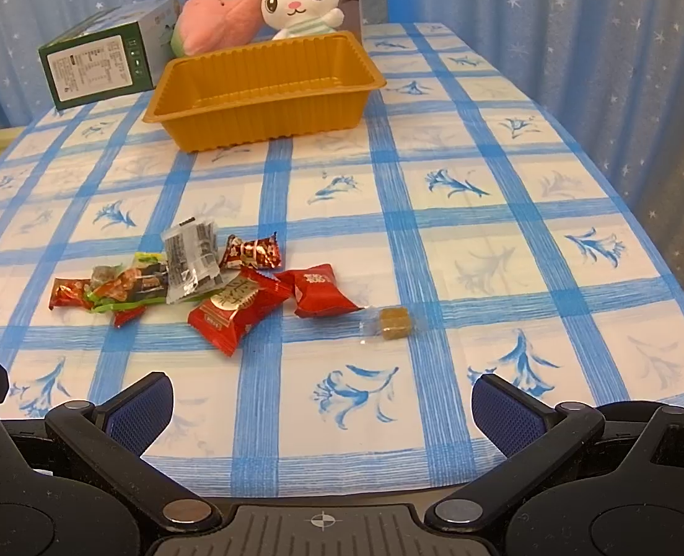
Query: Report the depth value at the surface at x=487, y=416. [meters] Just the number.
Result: 0.121
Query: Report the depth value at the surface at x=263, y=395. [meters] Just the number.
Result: 0.299
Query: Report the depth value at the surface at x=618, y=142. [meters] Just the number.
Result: 0.975
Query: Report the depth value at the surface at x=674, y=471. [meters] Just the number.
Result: 0.057
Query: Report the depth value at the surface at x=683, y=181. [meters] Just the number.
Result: 1.010
